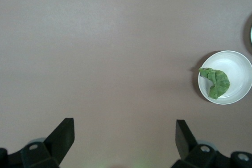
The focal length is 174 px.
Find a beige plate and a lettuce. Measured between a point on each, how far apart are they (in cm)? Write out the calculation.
Beige plate: at (241, 67), depth ≈ 61.5 cm
Lettuce: at (216, 81), depth ≈ 60.7 cm
Difference across the image ≈ 10.9 cm
Depth difference = 61.5 - 60.7 = 0.8 cm
Total distance = √(difference across the image² + depth difference²) = √(10.9² + 0.8²) = 10.9 cm
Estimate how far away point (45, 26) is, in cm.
61.5
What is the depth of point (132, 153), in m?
0.689
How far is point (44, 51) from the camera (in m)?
0.629
